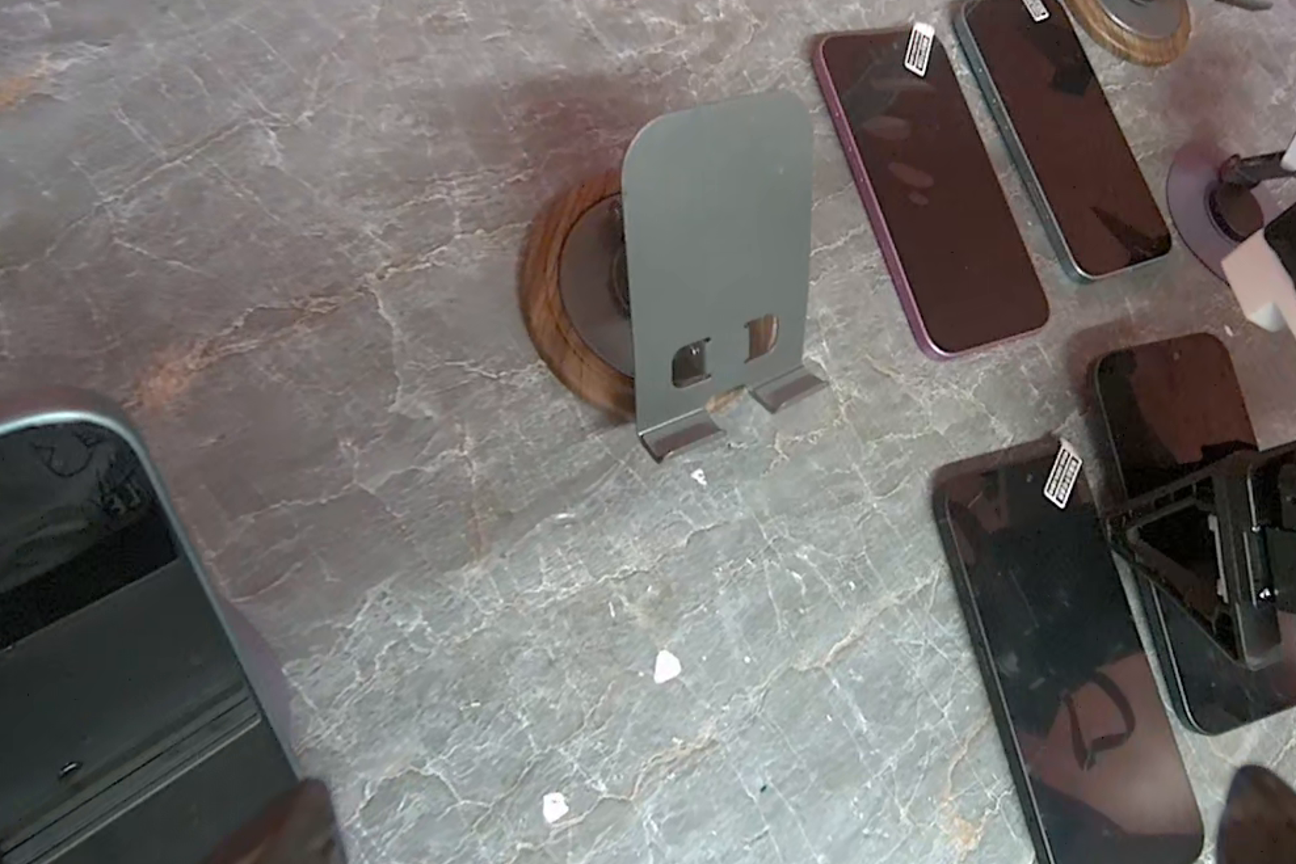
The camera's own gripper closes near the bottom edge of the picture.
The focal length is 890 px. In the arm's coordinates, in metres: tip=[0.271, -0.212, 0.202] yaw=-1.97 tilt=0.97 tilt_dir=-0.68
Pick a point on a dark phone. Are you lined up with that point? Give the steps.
Dark phone: at (1082, 173)
Spot straight below the gripper: (518, 797)
Offset right in the image: about 0.239 m
Offset up in the image: about 0.252 m
Image right, in the arm's axes = (cos(yaw), sin(yaw)) = (cos(-1.97), sin(-1.97)) = (-0.389, -0.921)
Image up, in the arm's axes = (-sin(yaw), cos(yaw)) = (0.921, -0.389)
Move = offset right * image right + offset up * image up = 0.239 * (-0.389, -0.921) + 0.252 * (0.921, -0.389) = (0.139, -0.318) m
Goal = tip + move = (0.271, -0.212) + (0.139, -0.318) = (0.410, -0.530) m
Distance to move = sqrt(0.139^2 + (-0.318)^2) = 0.347 m
Lined up (within 0.02 m)? 0.347 >= 0.02, so no
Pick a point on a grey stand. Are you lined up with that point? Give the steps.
Grey stand: at (715, 163)
Spot straight below the gripper: (518, 797)
Offset right in the image: about 0.027 m
Offset up in the image: about 0.156 m
Image right, in the arm's axes = (cos(yaw), sin(yaw)) = (cos(-1.97), sin(-1.97)) = (-0.389, -0.921)
Image up, in the arm's axes = (-sin(yaw), cos(yaw)) = (0.921, -0.389)
Move = offset right * image right + offset up * image up = 0.027 * (-0.389, -0.921) + 0.156 * (0.921, -0.389) = (0.133, -0.086) m
Goal = tip + move = (0.271, -0.212) + (0.133, -0.086) = (0.404, -0.298) m
Distance to move = sqrt(0.133^2 + (-0.086)^2) = 0.158 m
Lined up (within 0.02 m)? 0.158 >= 0.02, so no
